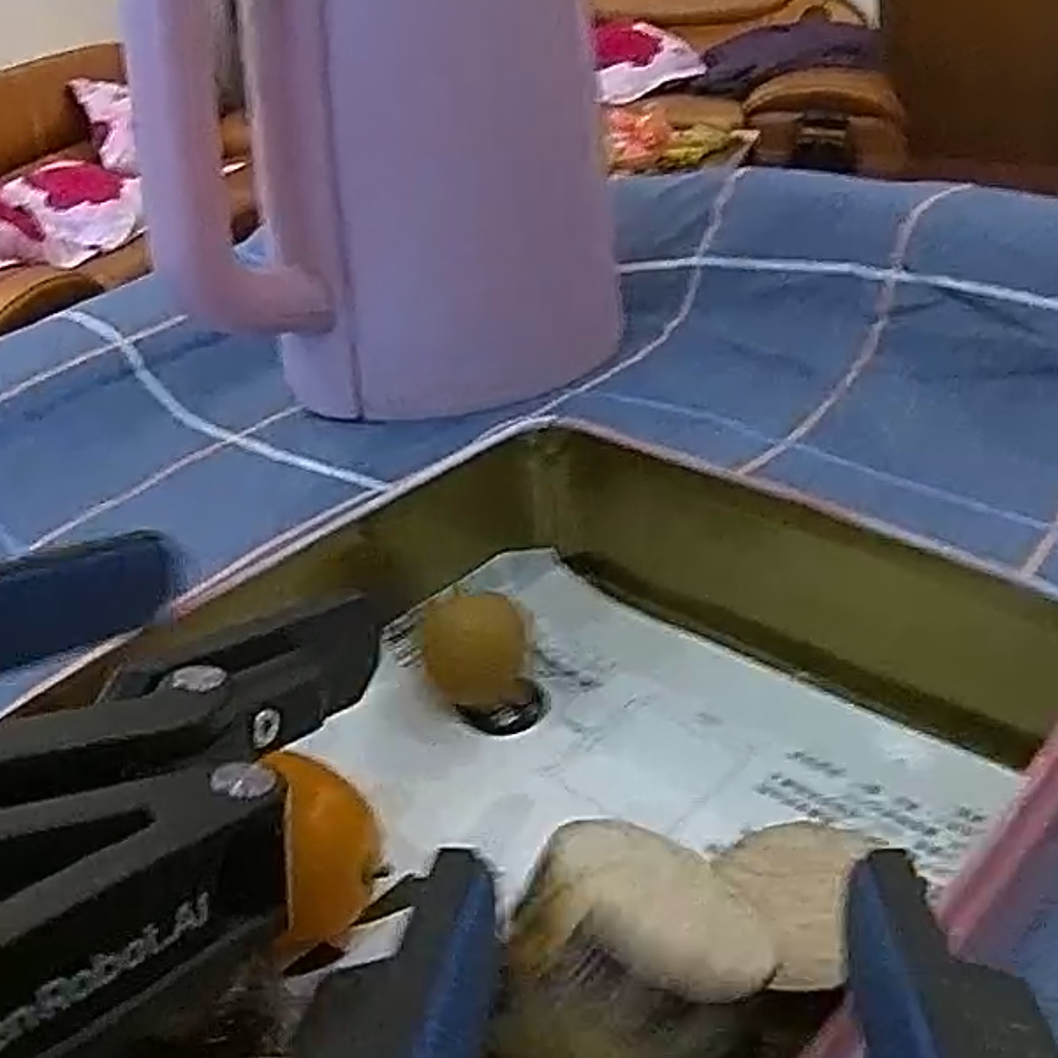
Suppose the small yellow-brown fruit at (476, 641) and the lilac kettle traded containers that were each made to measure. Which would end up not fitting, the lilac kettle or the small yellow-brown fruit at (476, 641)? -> The lilac kettle
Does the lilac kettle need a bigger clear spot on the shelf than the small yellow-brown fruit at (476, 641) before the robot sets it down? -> Yes
